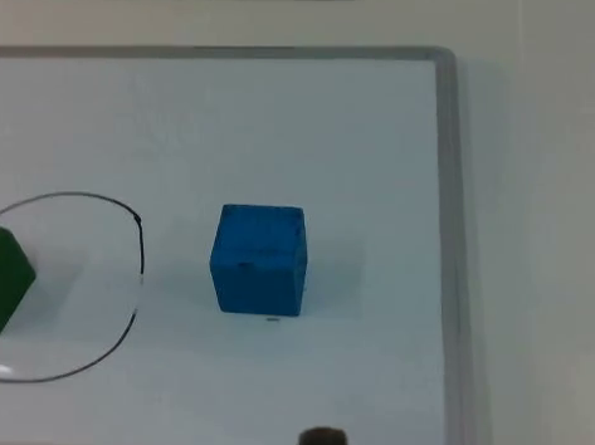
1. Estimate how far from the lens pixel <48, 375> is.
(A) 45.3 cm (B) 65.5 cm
A
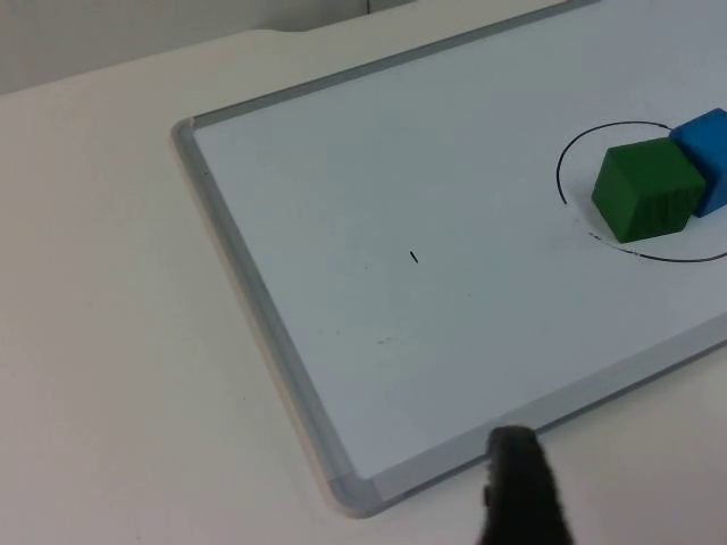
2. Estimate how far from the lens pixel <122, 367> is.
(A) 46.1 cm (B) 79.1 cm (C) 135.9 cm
A
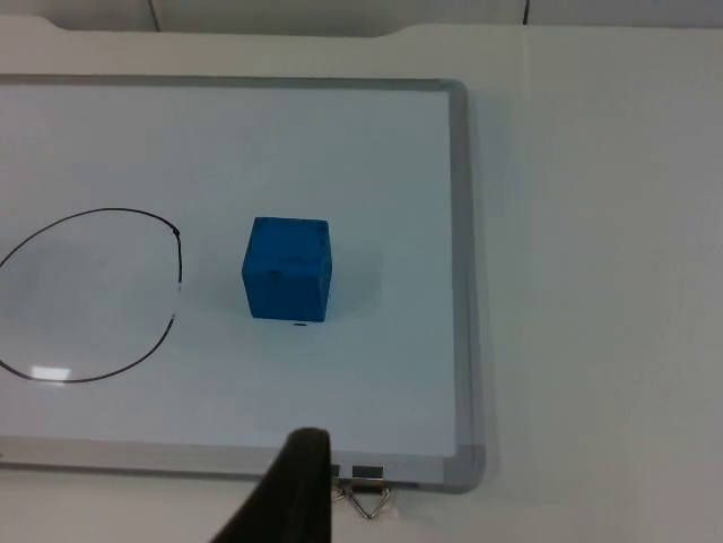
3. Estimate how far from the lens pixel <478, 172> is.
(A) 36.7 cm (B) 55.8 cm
B
